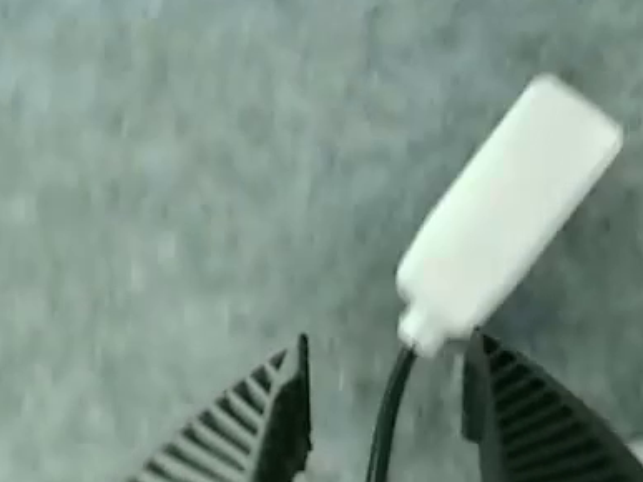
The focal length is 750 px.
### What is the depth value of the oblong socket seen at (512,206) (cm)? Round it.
14

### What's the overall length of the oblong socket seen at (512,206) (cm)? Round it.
6

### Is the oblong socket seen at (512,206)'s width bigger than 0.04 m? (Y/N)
N

